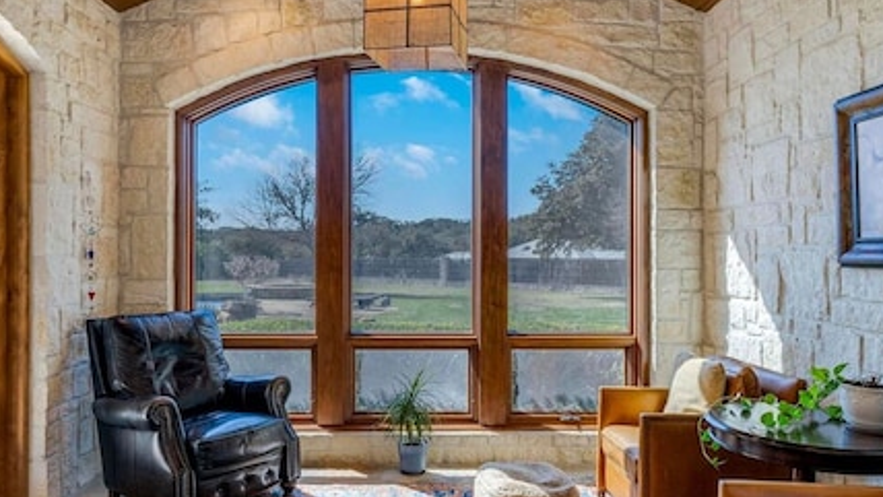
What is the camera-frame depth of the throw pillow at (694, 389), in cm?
357.6
